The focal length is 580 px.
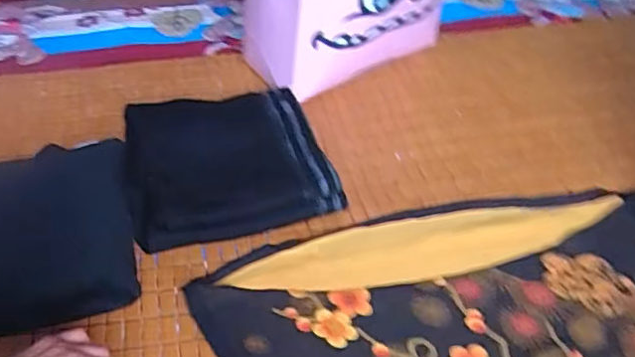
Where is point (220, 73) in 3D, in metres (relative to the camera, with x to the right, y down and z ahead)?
(-0.173, -0.187, 1.005)

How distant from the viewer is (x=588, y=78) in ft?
3.519

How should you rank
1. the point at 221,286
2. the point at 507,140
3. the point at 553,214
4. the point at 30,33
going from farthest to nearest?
the point at 30,33
the point at 507,140
the point at 553,214
the point at 221,286

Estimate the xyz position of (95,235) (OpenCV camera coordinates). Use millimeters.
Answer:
(-265, 68, 661)

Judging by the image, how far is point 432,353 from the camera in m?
0.653

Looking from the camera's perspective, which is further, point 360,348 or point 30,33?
point 30,33

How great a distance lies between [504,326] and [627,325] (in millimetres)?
135

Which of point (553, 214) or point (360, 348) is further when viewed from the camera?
point (553, 214)

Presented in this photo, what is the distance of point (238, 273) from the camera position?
69.2 cm

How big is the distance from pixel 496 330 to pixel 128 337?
411mm

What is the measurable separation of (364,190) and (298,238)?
0.476 feet

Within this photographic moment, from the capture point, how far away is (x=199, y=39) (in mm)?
1073

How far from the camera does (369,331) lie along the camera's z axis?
2.189 ft

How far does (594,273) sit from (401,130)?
0.325 metres

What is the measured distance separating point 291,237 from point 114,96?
0.424 metres

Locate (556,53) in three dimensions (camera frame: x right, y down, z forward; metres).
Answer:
(0.419, -0.224, 1.109)

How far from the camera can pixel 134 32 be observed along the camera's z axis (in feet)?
3.540

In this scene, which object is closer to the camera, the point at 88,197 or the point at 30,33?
the point at 88,197

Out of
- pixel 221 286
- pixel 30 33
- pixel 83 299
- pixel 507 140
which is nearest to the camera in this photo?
pixel 83 299

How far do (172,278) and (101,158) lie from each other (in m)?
0.213

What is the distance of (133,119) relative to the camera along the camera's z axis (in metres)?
0.834

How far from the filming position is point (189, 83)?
0.980m

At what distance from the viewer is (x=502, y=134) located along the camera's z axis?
93.1 centimetres
